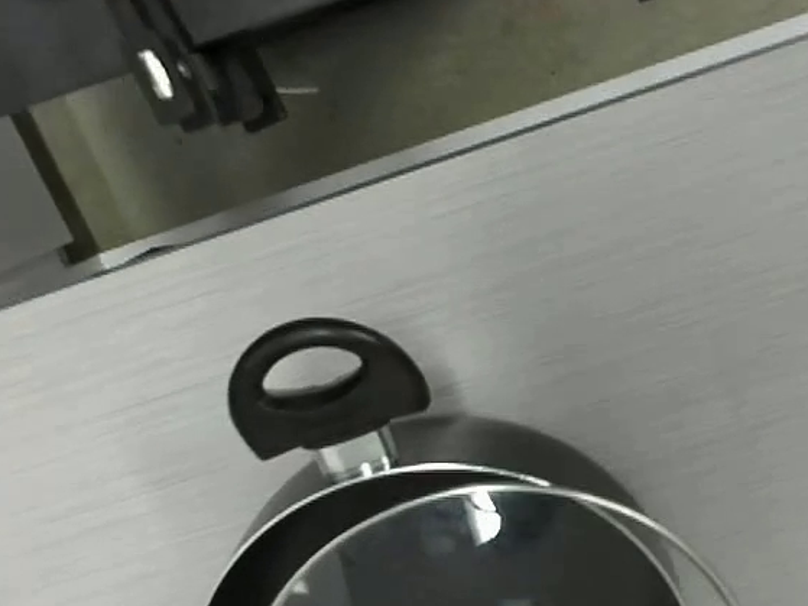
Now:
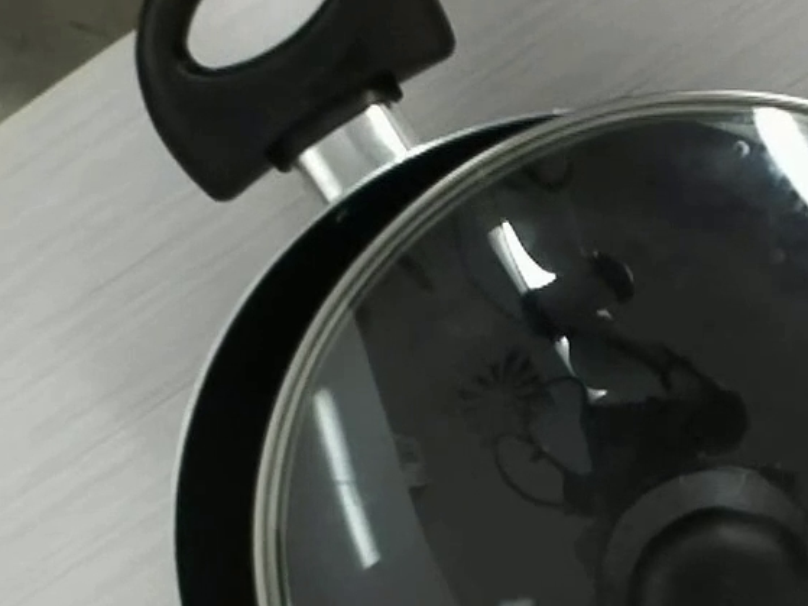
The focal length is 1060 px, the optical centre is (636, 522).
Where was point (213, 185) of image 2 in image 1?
[262, 454]
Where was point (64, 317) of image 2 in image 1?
[118, 413]
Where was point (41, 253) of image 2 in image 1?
[110, 369]
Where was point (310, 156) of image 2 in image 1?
[328, 451]
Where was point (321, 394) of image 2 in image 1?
[304, 585]
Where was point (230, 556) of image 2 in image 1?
out of view
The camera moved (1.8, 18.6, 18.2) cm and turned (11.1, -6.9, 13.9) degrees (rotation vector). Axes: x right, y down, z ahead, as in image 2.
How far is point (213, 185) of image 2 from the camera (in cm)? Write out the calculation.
Same point in image 1: (262, 454)
Lens distortion: small
Corrected for the turn = (262, 454) rotated by (-11.1, 6.9, -13.9) degrees = (415, 732)
Disparity in y = 732 − 185 = 547 px
Pixels from centre = 732 − 522 = 210 px
Depth = (focal length × move down − pixels from centre × move ahead) / disparity = (1060 × 18.6 − 210 × 18.2) / 547 = (19716 − 3822) / 547 = 15894 / 547 = 29.1 cm
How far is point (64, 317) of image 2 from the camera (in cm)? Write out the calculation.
Same point in image 1: (118, 413)
Lens distortion: small
Corrected for the turn = (118, 413) rotated by (-11.1, 6.9, -13.9) degrees = (277, 725)
Disparity in y = 725 − 317 = 408 px
Pixels from centre = 725 − 522 = 203 px
Depth = (focal length × move down − pixels from centre × move ahead) / disparity = (1060 × 18.6 − 203 × 18.2) / 408 = (19716 − 3694.6) / 408 = 16021.4 / 408 = 39.3 cm
